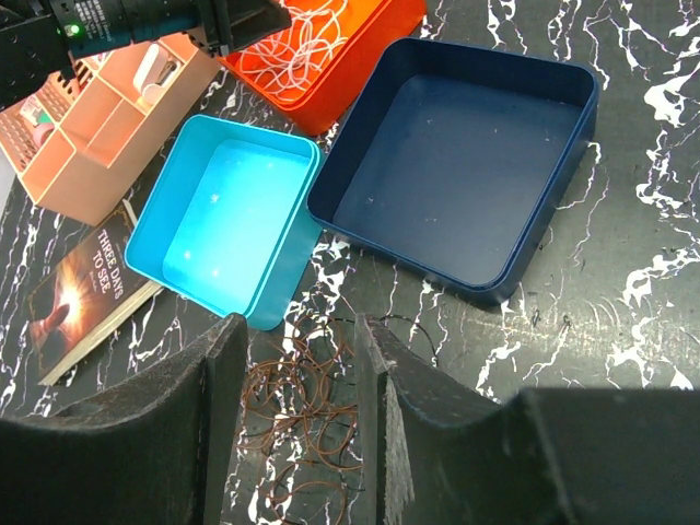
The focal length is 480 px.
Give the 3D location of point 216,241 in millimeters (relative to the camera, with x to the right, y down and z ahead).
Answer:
(-150, -24, 522)

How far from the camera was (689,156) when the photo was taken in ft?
1.19

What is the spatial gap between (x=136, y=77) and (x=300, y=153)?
24.9 centimetres

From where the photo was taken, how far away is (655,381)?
33.4 cm

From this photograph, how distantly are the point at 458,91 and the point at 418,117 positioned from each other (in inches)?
1.70

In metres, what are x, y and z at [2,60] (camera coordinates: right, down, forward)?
(-0.231, -0.134, 0.301)

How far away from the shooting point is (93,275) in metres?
0.58

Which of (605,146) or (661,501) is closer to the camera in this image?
(661,501)

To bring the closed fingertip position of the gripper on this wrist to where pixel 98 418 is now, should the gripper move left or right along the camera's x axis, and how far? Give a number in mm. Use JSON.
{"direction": "left", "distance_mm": 19}

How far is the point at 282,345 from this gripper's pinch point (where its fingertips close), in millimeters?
318

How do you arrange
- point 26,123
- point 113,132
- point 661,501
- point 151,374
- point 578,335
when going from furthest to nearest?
point 26,123, point 113,132, point 578,335, point 151,374, point 661,501

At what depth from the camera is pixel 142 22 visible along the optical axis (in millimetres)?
361

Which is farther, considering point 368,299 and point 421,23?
point 421,23

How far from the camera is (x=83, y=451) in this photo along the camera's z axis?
0.05m

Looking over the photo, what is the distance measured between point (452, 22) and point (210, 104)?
0.30 m

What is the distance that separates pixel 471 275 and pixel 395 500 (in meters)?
0.34

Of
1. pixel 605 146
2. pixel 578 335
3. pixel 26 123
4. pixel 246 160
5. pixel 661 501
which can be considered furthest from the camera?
pixel 26 123

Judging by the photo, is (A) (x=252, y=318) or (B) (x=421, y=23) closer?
(A) (x=252, y=318)

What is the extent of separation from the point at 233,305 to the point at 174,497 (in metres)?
0.42

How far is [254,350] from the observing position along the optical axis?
1.534 ft

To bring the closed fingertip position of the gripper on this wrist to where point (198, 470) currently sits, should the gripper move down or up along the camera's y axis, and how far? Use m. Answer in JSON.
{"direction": "down", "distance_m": 0.021}

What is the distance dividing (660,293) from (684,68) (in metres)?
0.18

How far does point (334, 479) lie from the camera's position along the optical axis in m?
0.40

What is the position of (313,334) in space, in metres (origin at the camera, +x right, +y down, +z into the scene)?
(-0.035, 0.068, 0.447)

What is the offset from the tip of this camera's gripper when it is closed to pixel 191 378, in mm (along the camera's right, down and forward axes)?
(-14, 3, -60)

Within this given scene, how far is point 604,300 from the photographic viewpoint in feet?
1.18

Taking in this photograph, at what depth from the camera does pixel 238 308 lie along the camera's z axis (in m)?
0.48
